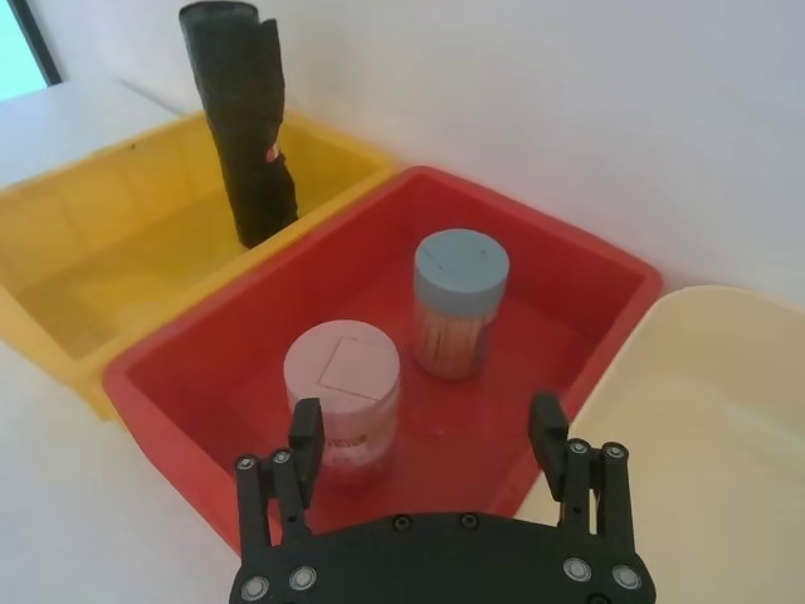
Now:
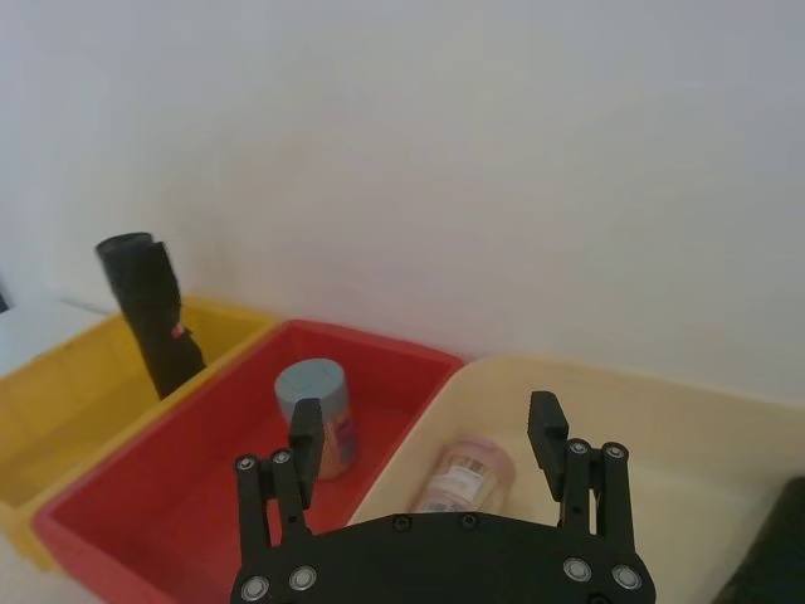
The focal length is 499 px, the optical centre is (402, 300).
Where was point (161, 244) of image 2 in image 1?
[273, 25]
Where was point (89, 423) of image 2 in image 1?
[155, 246]
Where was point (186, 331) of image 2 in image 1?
[280, 155]
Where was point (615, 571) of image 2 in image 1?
on the gripper
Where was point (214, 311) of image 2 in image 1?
[316, 134]
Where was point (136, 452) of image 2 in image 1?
[221, 313]
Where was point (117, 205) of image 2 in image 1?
out of view
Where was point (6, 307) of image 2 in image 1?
[59, 79]
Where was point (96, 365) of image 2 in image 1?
[164, 176]
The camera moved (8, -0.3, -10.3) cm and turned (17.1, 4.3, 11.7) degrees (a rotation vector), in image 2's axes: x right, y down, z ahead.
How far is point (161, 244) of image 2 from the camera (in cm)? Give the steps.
Same point in image 1: (273, 25)
Lens distortion: small
Corrected for the turn = (273, 25) rotated by (-17.1, -4.3, -11.7) degrees = (212, 223)
Parallax in x = 212 - 161 = 51 px
Pixels from centre = 212 - 402 = -190 px
Depth = (focal length * move right - pixels from centre * move ahead) / parallax = (499 * 8 - (-190) * (-10.3)) / 51 = (3992 - 1957) / 51 = 2035 / 51 = 39.9 cm
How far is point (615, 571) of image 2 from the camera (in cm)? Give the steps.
Same point in image 1: it moves with the camera, so can't triangulate
Estimated depth ≈ 9.9 cm
